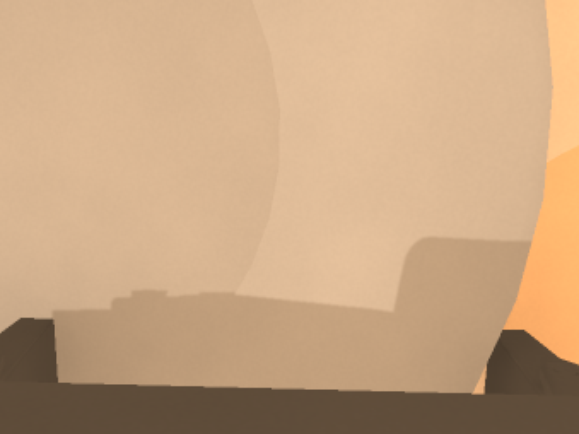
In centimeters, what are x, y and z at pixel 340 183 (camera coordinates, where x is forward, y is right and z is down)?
(12.9, 1.0, -0.7)

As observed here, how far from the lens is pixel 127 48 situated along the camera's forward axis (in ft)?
0.422

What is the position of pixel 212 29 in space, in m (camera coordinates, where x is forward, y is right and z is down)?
(0.128, -0.015, -0.037)

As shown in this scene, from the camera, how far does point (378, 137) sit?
125 millimetres

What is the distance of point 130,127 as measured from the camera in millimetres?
132

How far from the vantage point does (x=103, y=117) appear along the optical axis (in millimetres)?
131

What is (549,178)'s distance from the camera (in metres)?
0.138

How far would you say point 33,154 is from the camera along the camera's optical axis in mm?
133

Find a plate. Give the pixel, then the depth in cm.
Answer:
(187,129), 13.2 cm

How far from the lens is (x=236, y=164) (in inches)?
5.25

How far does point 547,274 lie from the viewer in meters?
0.142

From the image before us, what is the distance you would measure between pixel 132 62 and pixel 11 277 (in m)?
0.054
